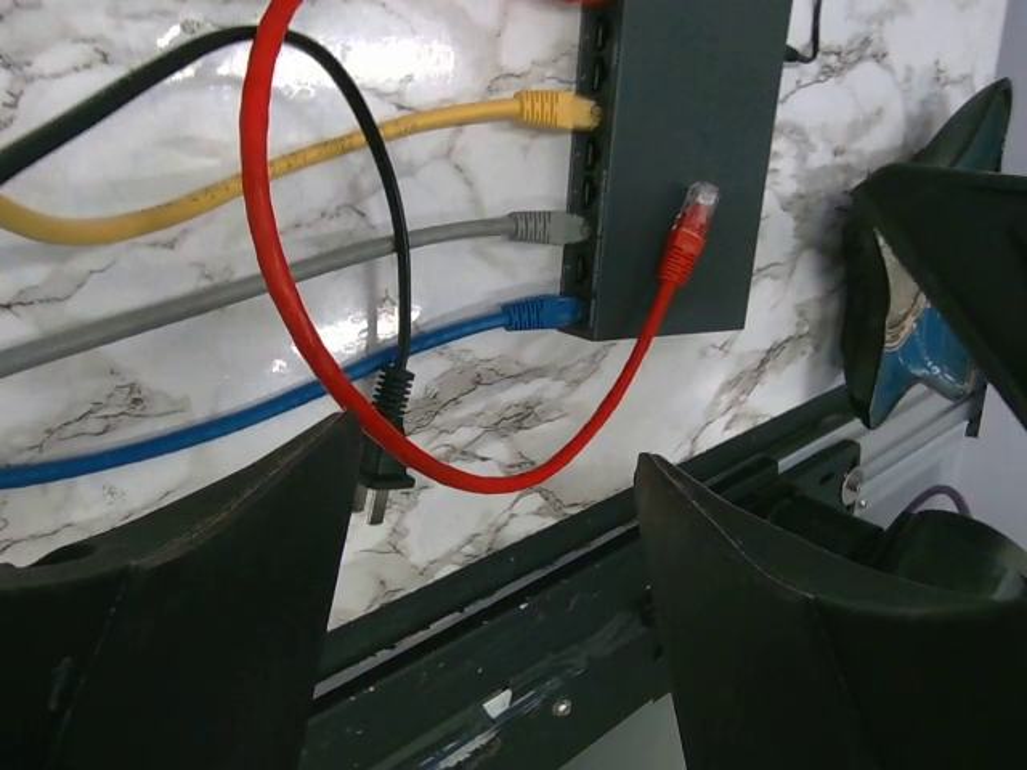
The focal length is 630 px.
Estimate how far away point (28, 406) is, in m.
0.175
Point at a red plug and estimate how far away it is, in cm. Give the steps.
Pixel: (686, 241)
Edges: (672, 284), (706, 183)
Size in the image = sqrt((706 - 672)**2 + (284 - 183)**2) = 107 px
Real size ~ 4.4 cm
Distance = focal length * real size / size in the image = 630 * 4.4 / 107 = 25.9 cm
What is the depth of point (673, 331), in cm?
28.2
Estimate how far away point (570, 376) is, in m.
0.289
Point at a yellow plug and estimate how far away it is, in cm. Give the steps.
Pixel: (562, 111)
Edges: (556, 129), (559, 91)
Size in the image = sqrt((559 - 556)**2 + (129 - 91)**2) = 38 px
Real size ~ 1.3 cm
Distance = focal length * real size / size in the image = 630 * 1.3 / 38 = 21.6 cm
